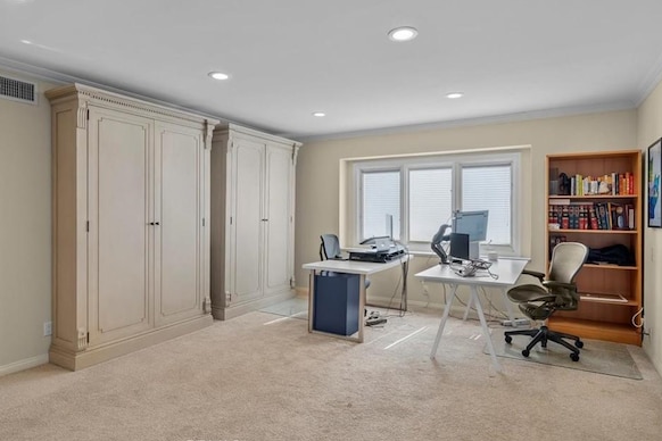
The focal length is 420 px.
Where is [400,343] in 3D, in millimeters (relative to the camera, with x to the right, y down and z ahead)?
(662, 1166, 3987)

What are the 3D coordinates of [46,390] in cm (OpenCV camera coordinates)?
(-199, 119, 293)

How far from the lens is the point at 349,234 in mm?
6100

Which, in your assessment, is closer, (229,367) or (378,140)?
(229,367)

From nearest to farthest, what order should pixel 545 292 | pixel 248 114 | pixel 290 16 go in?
pixel 290 16 < pixel 545 292 < pixel 248 114

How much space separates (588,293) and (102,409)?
14.8 feet

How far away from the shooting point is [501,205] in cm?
506

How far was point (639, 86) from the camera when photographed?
12.2ft

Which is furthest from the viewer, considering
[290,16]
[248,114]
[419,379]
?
[248,114]

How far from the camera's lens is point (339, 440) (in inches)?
91.6

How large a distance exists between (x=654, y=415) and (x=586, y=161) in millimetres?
2694

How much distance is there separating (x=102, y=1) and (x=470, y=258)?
351 cm

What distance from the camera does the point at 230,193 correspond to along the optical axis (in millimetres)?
4865

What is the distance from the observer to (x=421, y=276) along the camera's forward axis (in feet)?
11.5

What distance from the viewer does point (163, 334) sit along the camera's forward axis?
4012mm

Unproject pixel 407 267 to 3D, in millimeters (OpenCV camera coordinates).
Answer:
(999, 612, 5467)

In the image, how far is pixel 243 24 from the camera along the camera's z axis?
2.51 meters

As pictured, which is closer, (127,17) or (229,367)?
(127,17)

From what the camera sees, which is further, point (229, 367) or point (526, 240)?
point (526, 240)

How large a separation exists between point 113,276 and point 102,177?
85 cm

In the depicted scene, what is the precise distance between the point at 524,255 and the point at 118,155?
442cm

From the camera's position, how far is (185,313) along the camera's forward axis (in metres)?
4.31

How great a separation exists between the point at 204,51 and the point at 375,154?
3150 millimetres
